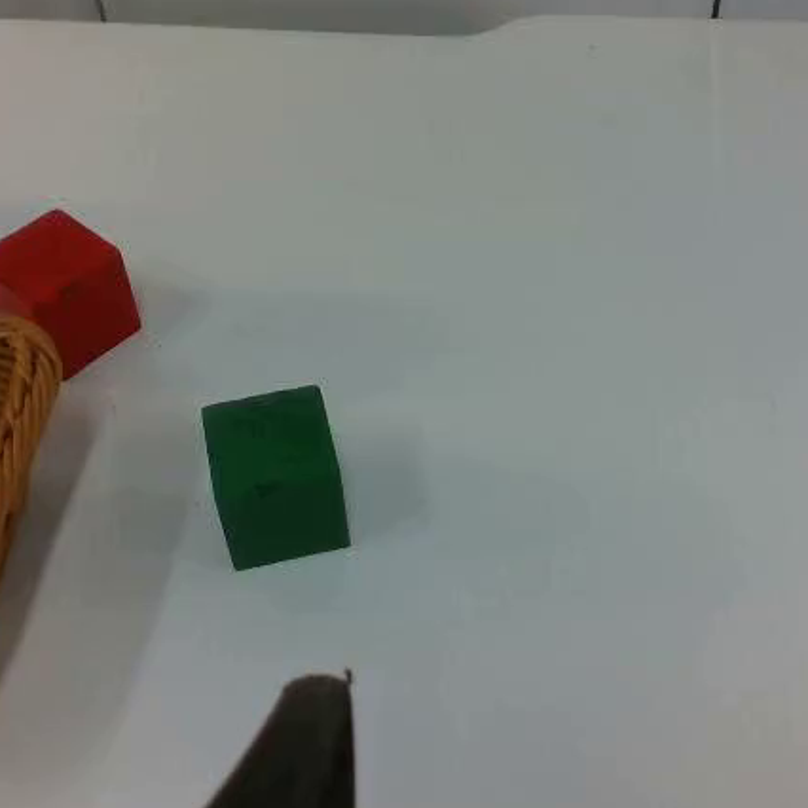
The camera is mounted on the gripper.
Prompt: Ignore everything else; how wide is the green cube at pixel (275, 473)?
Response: approximately 4.8 cm

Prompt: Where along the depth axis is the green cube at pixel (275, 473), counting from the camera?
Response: approximately 43.8 cm

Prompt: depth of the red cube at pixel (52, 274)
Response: approximately 51.3 cm

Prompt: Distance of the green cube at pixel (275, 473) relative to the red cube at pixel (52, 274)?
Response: approximately 15.6 cm

